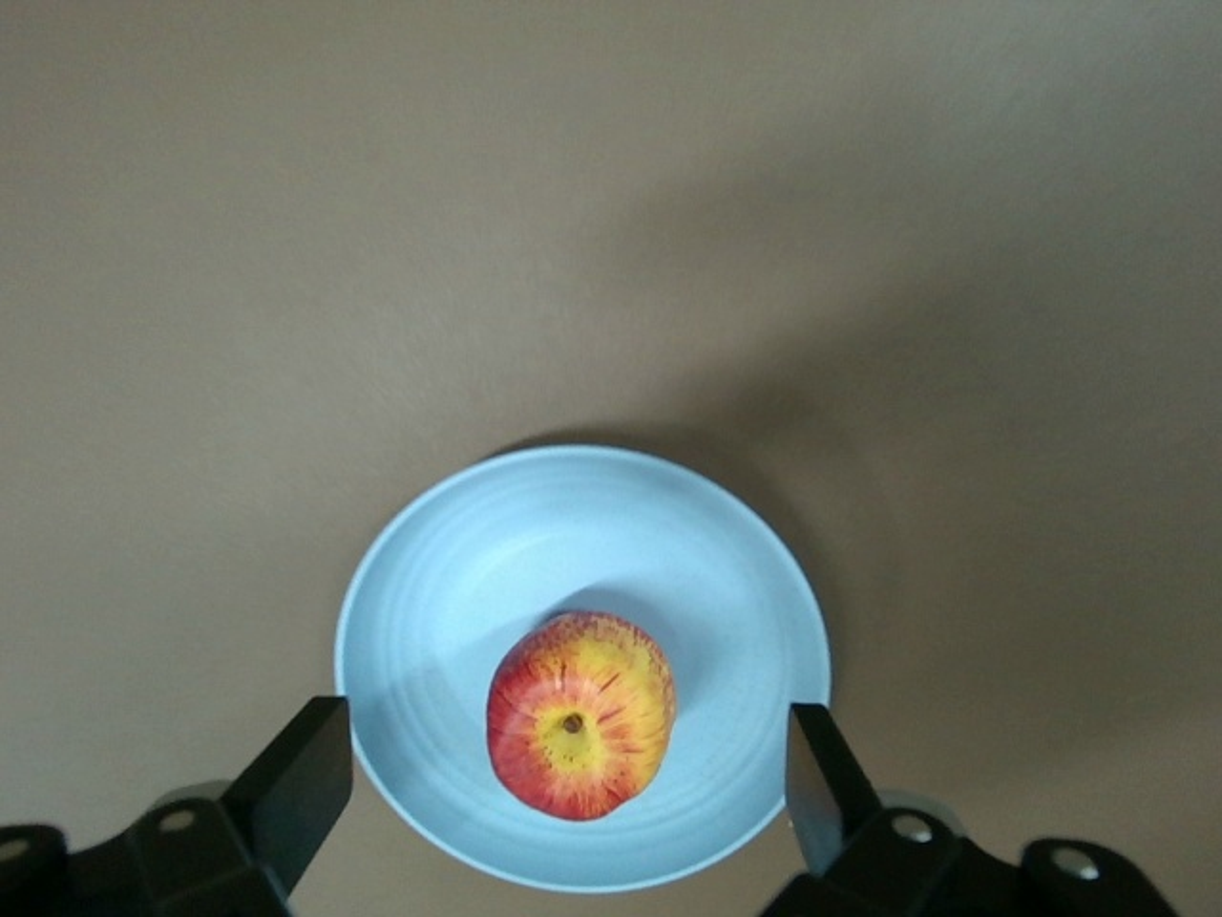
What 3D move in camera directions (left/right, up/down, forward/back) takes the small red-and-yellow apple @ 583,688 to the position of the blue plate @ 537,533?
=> left 2.0 centimetres, up 5.0 centimetres, forward 4.2 centimetres
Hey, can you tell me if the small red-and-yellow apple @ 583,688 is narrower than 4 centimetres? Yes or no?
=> no
